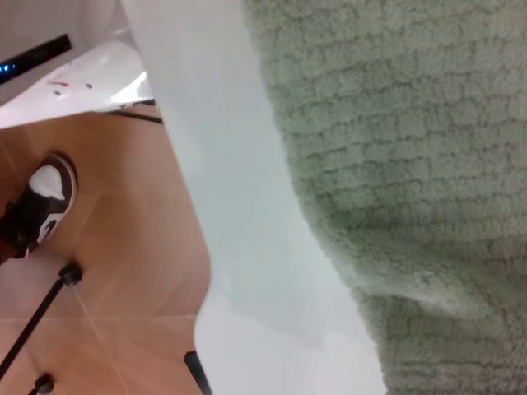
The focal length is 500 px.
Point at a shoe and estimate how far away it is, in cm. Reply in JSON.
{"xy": [41, 202], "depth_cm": 113.5}
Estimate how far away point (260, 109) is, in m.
0.168
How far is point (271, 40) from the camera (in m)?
0.154
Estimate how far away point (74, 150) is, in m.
1.090
